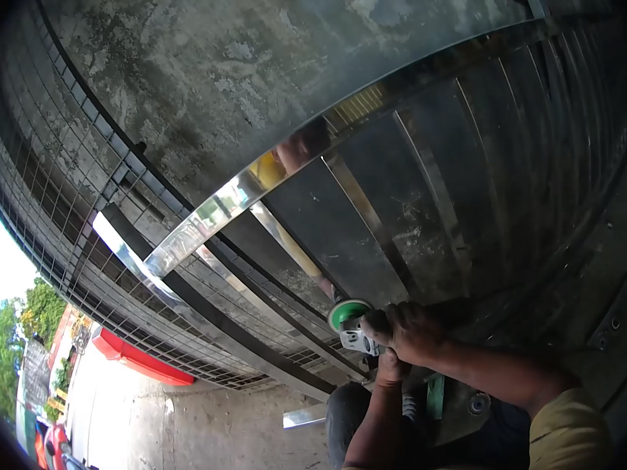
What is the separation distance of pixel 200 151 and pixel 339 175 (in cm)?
33.9

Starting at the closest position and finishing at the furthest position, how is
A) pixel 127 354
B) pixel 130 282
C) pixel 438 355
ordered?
pixel 438 355 → pixel 130 282 → pixel 127 354

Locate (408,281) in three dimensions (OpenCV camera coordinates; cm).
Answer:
(18.7, 9.3, 44.7)

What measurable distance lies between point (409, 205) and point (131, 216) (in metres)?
0.783

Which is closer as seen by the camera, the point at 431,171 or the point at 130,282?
the point at 431,171

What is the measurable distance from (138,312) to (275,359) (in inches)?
20.34

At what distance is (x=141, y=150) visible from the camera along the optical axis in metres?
0.359

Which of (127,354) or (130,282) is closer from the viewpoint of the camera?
(130,282)

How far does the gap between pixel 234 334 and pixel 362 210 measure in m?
0.370

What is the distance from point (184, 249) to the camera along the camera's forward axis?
1.187ft

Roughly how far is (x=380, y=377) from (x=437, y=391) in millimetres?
459

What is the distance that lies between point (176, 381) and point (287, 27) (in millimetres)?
2088

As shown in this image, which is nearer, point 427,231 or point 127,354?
point 427,231

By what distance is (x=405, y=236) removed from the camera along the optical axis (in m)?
0.718

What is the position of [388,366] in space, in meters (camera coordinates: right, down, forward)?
(0.132, 0.236, 0.373)

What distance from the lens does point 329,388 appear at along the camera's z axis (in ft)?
2.013

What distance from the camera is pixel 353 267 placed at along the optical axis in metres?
0.781

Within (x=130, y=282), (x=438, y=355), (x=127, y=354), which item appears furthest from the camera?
(x=127, y=354)

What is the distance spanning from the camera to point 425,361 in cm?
31.8

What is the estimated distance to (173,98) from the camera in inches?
15.33

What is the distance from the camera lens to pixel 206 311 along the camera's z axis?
1.449ft

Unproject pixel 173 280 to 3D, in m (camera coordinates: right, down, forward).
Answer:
(-0.276, 0.092, 0.414)

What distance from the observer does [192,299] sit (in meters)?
0.428
